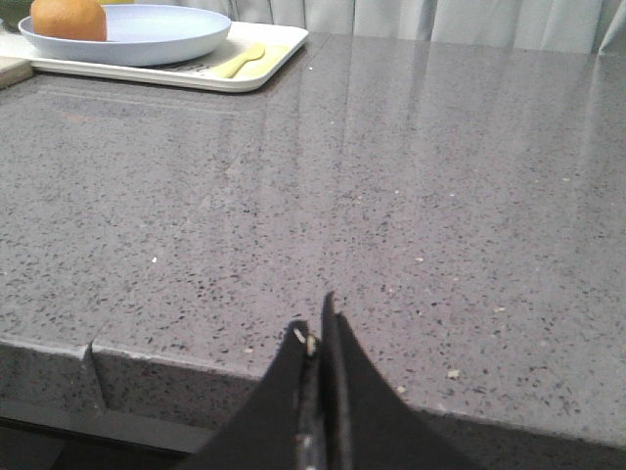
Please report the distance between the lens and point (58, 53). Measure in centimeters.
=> 47
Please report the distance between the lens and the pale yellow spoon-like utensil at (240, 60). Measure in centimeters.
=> 53
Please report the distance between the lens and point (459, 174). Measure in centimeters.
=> 33
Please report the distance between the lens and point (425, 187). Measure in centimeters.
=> 31
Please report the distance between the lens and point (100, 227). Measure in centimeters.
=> 26
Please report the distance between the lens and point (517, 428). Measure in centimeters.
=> 17
